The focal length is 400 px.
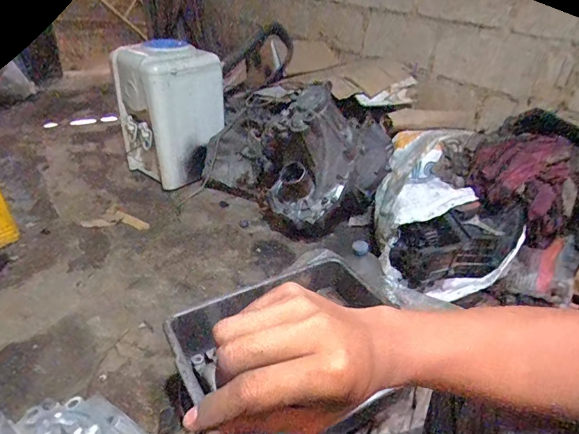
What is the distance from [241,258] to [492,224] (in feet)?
2.409

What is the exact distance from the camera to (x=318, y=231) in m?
1.293

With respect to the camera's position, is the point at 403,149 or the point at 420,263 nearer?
the point at 420,263

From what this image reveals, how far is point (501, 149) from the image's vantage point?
1157mm

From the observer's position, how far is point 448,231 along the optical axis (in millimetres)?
1103

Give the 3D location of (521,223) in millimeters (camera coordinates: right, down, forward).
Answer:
(633, 18, 1104)

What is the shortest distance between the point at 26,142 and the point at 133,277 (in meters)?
1.069

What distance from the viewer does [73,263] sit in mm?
1182

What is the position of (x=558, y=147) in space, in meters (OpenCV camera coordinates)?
(0.723, -0.186, 1.087)

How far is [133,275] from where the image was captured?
3.816 ft

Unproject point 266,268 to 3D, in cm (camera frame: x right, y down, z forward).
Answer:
(-7.1, 15.7, 122.3)

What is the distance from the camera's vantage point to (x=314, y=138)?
1161mm

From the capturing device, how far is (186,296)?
111.8 centimetres

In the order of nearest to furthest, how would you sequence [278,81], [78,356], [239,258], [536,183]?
[78,356], [536,183], [239,258], [278,81]

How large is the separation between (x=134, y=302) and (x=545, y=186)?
3.753ft

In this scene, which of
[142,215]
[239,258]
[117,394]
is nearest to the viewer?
[117,394]

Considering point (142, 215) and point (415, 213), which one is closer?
point (415, 213)

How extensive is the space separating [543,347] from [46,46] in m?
2.670

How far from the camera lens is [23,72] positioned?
223.7 centimetres

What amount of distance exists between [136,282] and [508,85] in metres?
1.380

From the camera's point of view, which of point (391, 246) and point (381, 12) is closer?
point (391, 246)

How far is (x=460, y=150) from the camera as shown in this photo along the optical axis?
1191mm

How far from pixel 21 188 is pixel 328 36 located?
56.16 inches
